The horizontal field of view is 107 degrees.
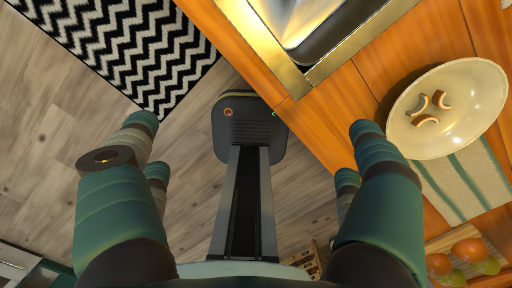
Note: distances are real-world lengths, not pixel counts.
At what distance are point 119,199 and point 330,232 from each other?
220.9 cm

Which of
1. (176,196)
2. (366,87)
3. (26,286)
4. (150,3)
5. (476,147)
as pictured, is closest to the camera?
(366,87)

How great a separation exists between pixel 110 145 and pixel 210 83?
3.924ft

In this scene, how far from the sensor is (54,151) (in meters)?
1.454

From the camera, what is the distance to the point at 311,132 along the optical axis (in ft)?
1.073

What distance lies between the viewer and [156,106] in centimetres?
126.2

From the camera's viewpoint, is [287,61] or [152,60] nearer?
[287,61]

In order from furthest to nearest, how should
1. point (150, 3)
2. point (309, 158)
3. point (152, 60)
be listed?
point (309, 158), point (152, 60), point (150, 3)

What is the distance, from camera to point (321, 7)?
1.281 ft

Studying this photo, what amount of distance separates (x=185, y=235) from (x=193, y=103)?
4.704 feet

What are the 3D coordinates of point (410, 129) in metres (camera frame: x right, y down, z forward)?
(0.253, -0.024, 0.313)

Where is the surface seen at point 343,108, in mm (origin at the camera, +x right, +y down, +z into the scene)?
(139, -57, 305)

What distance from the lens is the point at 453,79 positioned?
269mm

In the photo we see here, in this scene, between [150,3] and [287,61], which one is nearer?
[287,61]

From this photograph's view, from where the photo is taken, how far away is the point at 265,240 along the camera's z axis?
60.9 centimetres

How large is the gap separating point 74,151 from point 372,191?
78.13 inches

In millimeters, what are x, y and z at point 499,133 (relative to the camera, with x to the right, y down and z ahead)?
(414, -18, 325)

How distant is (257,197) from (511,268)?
749mm

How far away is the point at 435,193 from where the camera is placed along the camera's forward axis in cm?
39.2

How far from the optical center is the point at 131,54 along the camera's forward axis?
1.104 m

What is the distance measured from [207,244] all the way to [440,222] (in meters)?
2.059

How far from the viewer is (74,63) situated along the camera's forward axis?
1.136 meters

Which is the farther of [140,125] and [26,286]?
[26,286]
